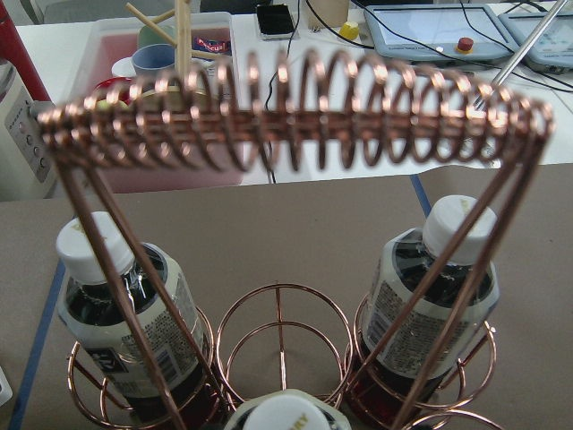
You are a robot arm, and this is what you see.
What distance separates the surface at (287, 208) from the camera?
about 19.0 in
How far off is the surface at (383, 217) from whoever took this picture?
about 18.7 in
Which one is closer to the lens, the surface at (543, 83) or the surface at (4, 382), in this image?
the surface at (4, 382)
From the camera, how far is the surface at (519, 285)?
about 16.4 in
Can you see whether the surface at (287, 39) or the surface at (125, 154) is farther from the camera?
the surface at (287, 39)
